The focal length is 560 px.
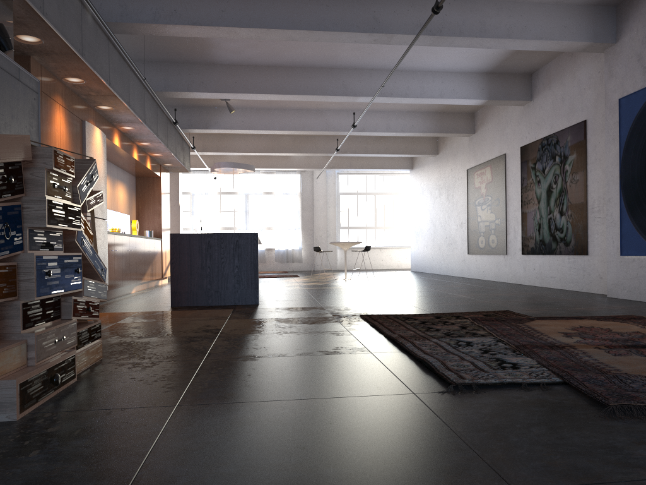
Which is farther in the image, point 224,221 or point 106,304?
point 224,221

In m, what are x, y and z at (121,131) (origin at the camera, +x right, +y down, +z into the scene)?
(-3.71, -2.02, 9.19)

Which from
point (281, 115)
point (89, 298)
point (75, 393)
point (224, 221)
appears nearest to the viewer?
point (75, 393)

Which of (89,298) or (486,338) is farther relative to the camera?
(486,338)

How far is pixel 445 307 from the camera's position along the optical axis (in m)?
6.76

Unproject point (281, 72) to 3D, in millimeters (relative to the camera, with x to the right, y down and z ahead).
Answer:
(-1159, -3195, 9827)

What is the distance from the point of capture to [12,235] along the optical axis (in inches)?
103

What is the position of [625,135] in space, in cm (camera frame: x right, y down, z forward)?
(370, -158, 742)

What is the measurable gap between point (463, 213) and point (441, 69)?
486cm

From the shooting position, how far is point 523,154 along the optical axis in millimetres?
10842

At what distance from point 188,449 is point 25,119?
11.7 feet

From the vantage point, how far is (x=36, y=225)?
2.74 meters

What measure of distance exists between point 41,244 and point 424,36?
19.0ft

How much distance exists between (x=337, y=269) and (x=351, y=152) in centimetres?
675

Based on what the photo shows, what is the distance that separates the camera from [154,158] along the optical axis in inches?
466

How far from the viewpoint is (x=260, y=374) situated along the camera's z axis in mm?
3144

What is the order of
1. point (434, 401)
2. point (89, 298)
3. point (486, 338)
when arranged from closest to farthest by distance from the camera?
1. point (434, 401)
2. point (89, 298)
3. point (486, 338)

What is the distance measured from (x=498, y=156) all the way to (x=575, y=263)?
12.1 feet

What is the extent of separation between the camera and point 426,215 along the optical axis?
57.6 feet

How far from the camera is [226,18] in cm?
686

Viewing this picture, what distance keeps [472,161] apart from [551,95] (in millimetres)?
3855

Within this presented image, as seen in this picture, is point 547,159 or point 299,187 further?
point 299,187

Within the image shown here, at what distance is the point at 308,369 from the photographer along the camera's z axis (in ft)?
10.7
